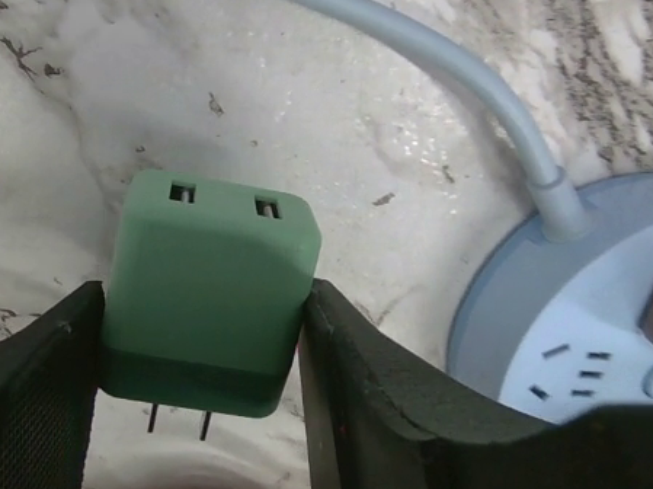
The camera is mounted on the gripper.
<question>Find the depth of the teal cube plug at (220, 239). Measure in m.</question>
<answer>I'd estimate 0.120 m.</answer>
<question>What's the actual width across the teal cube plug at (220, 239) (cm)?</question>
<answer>roughly 3.8 cm</answer>
